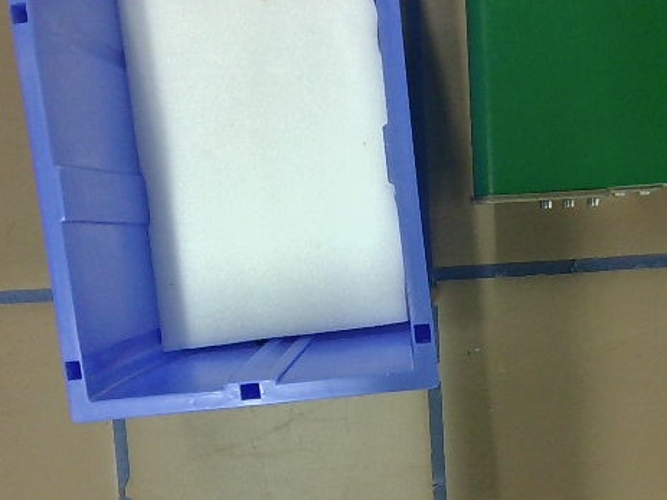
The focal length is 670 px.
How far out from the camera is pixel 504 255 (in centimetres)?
47.5

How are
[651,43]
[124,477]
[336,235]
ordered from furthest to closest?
[124,477], [336,235], [651,43]

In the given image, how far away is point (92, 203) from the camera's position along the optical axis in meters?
0.41

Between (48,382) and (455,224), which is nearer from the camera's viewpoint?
(455,224)

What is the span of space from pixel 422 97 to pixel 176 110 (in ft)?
0.56

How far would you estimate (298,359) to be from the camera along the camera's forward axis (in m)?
0.41

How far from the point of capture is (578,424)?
474 millimetres

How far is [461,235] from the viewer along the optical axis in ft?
1.57

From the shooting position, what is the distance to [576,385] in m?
0.47

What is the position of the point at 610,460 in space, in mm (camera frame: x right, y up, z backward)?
(204, -155, -472)

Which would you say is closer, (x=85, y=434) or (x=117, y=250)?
(x=117, y=250)

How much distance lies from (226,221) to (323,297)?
3.31 inches

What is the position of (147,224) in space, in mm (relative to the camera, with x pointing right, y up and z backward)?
(-126, 17, -467)

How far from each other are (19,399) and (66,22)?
292 mm

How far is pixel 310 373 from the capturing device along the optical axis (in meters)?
0.37

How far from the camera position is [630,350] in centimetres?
46.6

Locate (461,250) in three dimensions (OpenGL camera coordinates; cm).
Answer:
(9.3, 0.0, -47.9)

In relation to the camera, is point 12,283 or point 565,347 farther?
point 12,283

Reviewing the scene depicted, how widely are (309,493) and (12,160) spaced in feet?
1.10

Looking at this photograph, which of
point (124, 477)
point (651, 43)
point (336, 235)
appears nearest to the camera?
point (651, 43)

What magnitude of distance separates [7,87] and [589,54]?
0.41 meters

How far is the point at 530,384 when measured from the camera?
0.48 m

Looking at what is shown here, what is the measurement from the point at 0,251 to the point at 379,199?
294 millimetres
